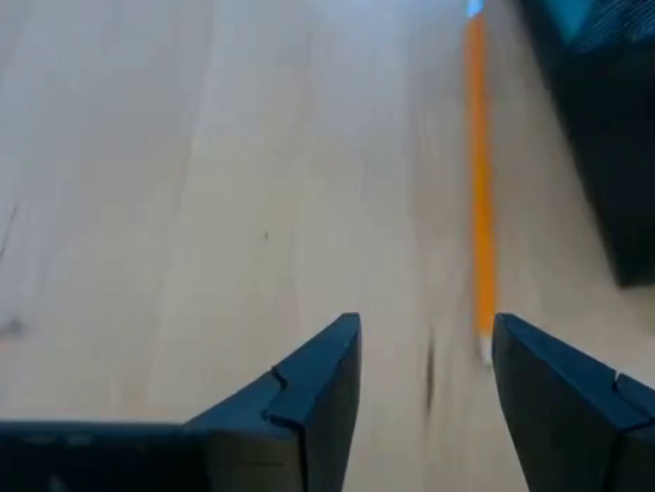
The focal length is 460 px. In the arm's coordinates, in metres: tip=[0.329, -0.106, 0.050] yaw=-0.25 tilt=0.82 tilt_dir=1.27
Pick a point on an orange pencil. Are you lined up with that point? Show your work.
Orange pencil: at (475, 30)
Where the gripper would land if lowered straight down: (394, 388)
Offset right in the picture ≈ 0.047 m
Offset up in the picture ≈ 0.184 m
Picture right, in the arm's axes = (cos(yaw), sin(yaw)) = (cos(-0.25), sin(-0.25)) = (0.969, -0.247)
Picture up, in the arm's axes = (-sin(yaw), cos(yaw)) = (0.247, 0.969)
Move = offset right × picture right + offset up × picture up = 0.047 × (0.969, -0.247) + 0.184 × (0.247, 0.969) = (0.091, 0.167) m
Goal = tip + move = (0.329, -0.106) + (0.091, 0.167) = (0.420, 0.061) m
Distance to move = √(0.091² + 0.167²) = 0.190 m
Lined up (within 0.02 m)? 0.190 ≥ 0.02, so no
